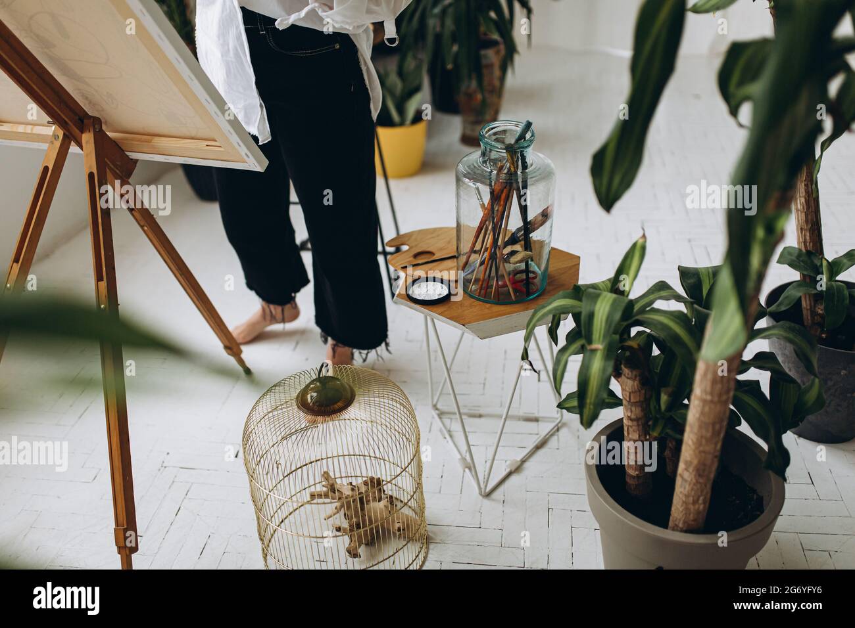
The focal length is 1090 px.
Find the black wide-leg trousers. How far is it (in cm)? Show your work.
Location: (318, 178)
Opposite edges: (293, 26), (328, 337)
Size in pixels = √((328 - 293)² + (337 - 26)²) = 313 px
Physical size ≈ 75.1 cm
Distance from the camera = focal length · physical size / size in pixels = 1090 · 75.1 / 313 = 261.5 cm
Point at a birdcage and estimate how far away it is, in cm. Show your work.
Location: (337, 472)
Opposite edges: (310, 372), (361, 568)
Size in pixels = √((361 - 310)² + (568 - 372)²) = 203 px
Physical size ≈ 47.1 cm
Distance from the camera = focal length · physical size / size in pixels = 1090 · 47.1 / 203 = 252.9 cm
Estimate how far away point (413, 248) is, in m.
2.568
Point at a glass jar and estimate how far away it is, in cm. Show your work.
Location: (504, 215)
Opposite edges: (501, 303), (508, 121)
Size in pixels = √((508 - 501)² + (303 - 121)²) = 182 px
Physical size ≈ 39.3 cm
Distance from the camera = focal length · physical size / size in pixels = 1090 · 39.3 / 182 = 235.4 cm
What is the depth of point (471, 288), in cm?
240.4
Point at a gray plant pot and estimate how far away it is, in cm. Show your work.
Location: (684, 545)
Opposite edges: (600, 531), (783, 500)
Size in pixels = √((783 - 600)² + (531 - 500)²) = 186 px
Physical size ≈ 35.0 cm
Distance from the camera = focal length · physical size / size in pixels = 1090 · 35.0 / 186 = 205.1 cm
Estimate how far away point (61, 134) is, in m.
2.282
